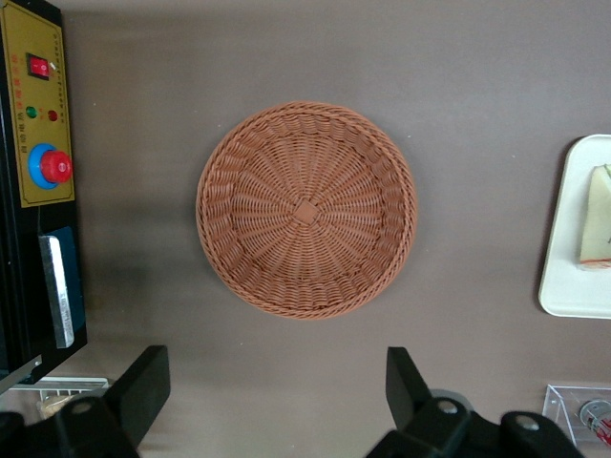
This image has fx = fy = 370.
### What's the distance to point [426, 210] from the camera position (m)?
That's 0.537 m.

### What's the distance to point [92, 56] from the camera position (m)?
That's 0.510 m.

### What's the distance to point [152, 161] from the camera position (m)?
That's 0.539 m.

### What's the distance to point [573, 327] from the camera position (m)?
That's 0.568 m.

### What's the distance to point [553, 96] from the camera position (m)?
That's 0.493 m.

### What's the distance to point [149, 114] from the camera position (m)?
That's 0.523 m.

### I'd like the distance from the camera to point [560, 145]. Use m.
0.507 m or so.

### I'd like to know the distance between point [560, 145] and point [573, 327]. Use m.
roughly 0.281 m

